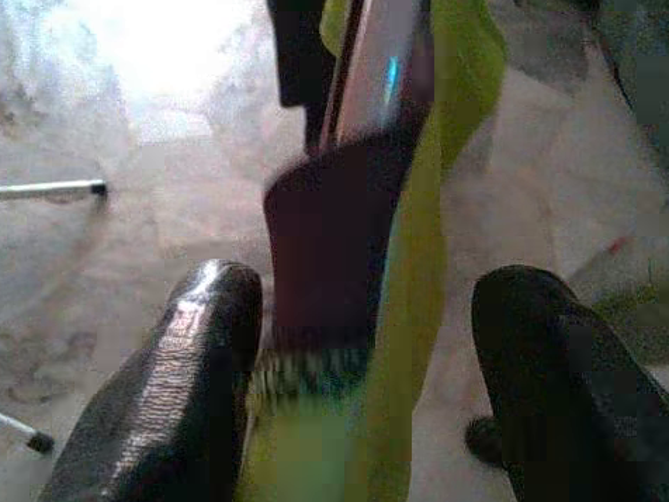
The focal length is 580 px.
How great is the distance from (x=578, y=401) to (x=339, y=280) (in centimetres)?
3.1

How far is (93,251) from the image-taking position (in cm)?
101.1

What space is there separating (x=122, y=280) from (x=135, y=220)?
0.13 meters

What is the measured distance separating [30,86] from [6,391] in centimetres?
71.1

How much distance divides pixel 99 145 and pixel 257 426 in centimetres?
119.9

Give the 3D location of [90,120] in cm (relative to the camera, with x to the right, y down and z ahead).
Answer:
(-50.8, -27.3, 119.5)

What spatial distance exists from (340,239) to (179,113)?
1212 mm

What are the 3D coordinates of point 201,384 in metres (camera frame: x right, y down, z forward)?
(-0.015, 0.015, 0.065)

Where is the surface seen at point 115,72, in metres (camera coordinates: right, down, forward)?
(-0.486, -0.398, 1.278)

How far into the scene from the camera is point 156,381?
0.209 ft

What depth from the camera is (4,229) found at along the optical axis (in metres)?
1.04

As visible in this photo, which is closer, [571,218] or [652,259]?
[652,259]

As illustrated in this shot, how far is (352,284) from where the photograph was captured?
0.229 ft

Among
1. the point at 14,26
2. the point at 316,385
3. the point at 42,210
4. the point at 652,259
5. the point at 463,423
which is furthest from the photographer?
the point at 14,26

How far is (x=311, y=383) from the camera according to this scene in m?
0.07

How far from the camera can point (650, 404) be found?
6.3 centimetres

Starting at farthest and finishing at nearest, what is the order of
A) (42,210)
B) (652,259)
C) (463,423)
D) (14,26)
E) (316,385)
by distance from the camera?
(14,26), (42,210), (463,423), (652,259), (316,385)

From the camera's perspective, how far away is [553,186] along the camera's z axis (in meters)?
1.07

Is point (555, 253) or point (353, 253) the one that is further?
point (555, 253)

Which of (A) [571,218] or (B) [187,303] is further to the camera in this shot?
(A) [571,218]

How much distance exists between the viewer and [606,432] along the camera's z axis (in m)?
0.06

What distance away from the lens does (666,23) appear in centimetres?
92.7

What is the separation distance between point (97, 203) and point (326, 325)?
1.10m
